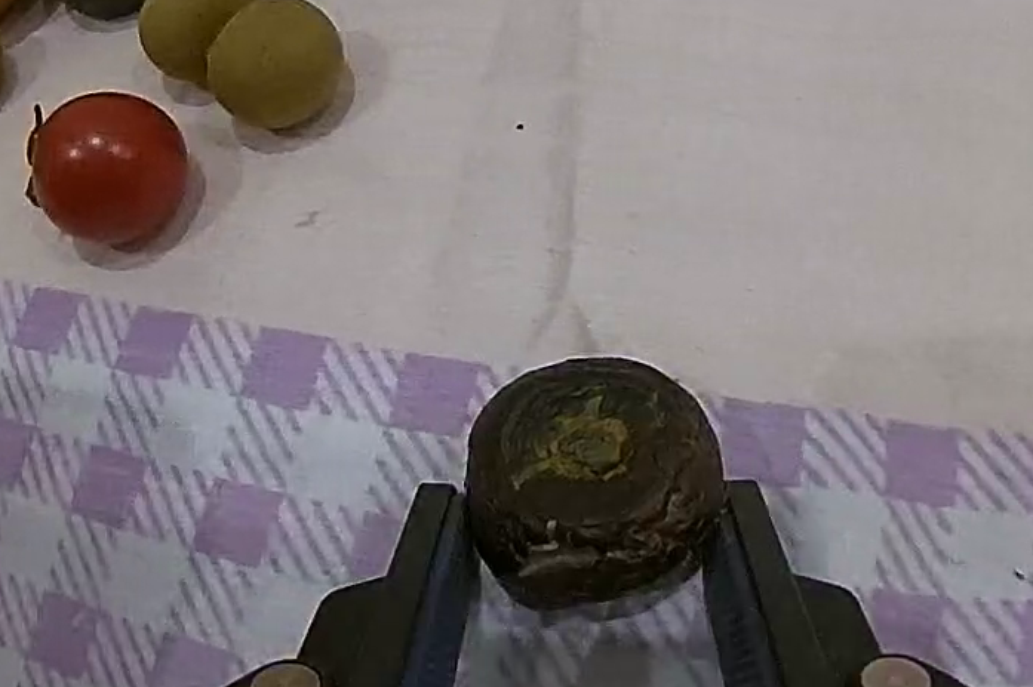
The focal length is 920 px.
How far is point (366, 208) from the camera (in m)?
0.155
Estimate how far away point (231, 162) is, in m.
0.162
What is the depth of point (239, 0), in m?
0.159
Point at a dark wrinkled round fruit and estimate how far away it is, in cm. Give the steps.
Pixel: (595, 465)
Edges: (467, 498), (722, 462)
Apparent span = sqrt((722 - 467)^2 + (498 - 462)^2) = 258 px
Physical span ≈ 3.2 cm
Distance from the camera = focal length * physical span / apparent span = 920 * 3.2 / 258 = 11.4 cm
